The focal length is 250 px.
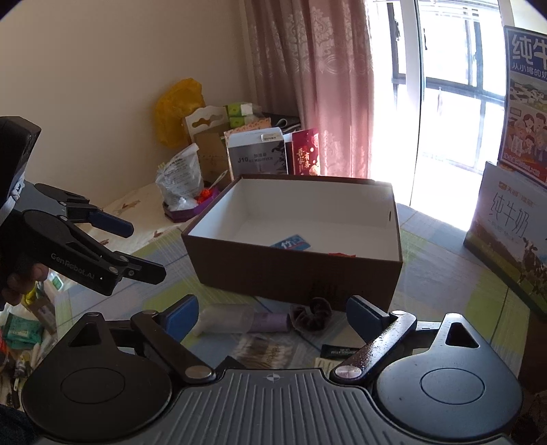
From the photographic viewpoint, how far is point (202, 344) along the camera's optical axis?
1.193ft

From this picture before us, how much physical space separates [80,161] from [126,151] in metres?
0.346

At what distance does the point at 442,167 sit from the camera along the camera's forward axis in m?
1.323

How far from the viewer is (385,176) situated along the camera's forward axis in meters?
1.640

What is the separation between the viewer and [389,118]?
1.404m

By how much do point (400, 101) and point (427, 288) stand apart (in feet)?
4.609

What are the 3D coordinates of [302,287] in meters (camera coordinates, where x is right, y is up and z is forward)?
(0.044, -0.076, 0.380)

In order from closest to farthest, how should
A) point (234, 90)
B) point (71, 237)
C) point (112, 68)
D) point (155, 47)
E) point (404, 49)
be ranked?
1. point (71, 237)
2. point (404, 49)
3. point (112, 68)
4. point (155, 47)
5. point (234, 90)

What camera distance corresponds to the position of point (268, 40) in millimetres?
1525

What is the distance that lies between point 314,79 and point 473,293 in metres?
1.567

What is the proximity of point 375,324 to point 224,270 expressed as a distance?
0.345m

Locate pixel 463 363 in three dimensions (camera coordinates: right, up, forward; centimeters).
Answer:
(5.4, -3.6, 5.1)

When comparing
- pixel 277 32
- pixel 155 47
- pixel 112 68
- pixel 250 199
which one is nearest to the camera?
pixel 250 199

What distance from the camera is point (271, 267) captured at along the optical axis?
374mm

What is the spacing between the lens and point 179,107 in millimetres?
1425

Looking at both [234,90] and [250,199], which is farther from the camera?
[234,90]

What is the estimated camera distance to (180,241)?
59.9 cm

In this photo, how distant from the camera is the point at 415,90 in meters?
1.186

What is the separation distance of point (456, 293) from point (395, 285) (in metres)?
0.172

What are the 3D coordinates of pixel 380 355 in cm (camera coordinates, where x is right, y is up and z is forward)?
(3.1, -3.5, 6.4)

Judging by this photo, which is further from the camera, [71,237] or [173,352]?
[71,237]

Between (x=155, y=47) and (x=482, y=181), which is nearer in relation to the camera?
(x=482, y=181)

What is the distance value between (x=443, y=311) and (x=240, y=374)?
0.418 m
